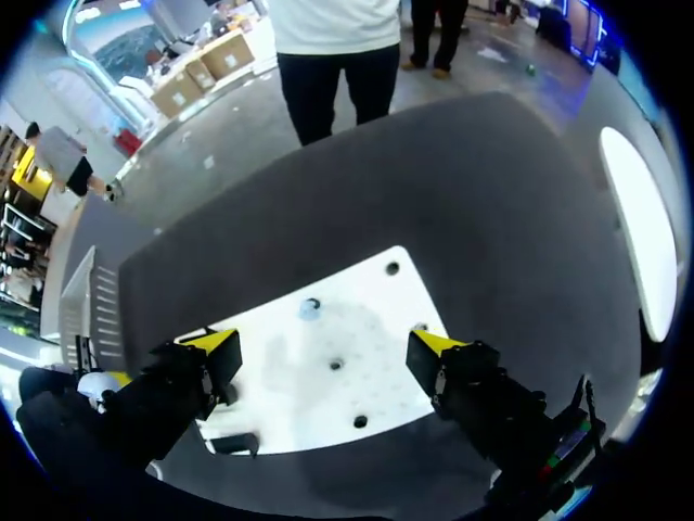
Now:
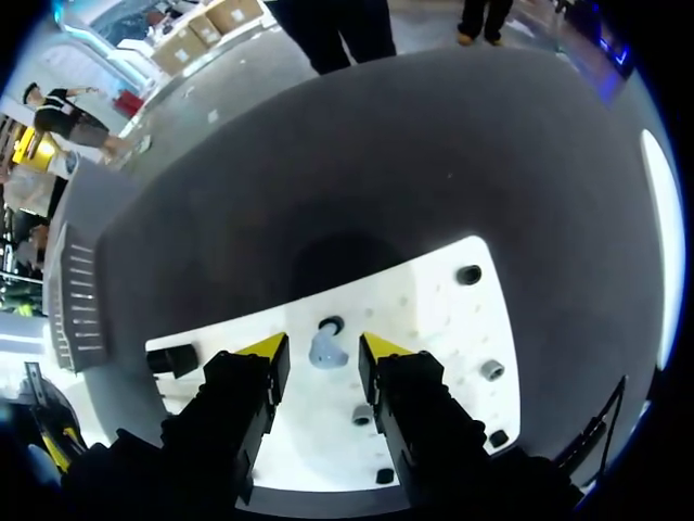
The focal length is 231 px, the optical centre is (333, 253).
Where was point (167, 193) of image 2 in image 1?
[195, 230]
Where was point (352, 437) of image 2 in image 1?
[331, 386]
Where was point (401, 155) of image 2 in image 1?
[354, 204]
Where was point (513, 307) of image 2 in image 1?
[432, 289]
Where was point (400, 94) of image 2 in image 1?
[356, 161]
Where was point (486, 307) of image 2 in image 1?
[409, 288]
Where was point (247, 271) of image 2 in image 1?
[260, 279]
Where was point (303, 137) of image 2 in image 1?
[293, 194]
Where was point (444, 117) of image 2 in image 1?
[383, 174]
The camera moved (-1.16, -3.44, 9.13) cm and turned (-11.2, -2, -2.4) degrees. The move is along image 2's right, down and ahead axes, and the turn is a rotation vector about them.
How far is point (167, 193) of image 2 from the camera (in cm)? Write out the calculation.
Match in image 1: (195, 230)
Lens distortion: too large to triangulate
Depth ≈ 19.1 cm
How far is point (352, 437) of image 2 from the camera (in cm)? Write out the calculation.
Match in image 1: (331, 386)
Lens distortion: too large to triangulate
Depth ≈ 10.9 cm
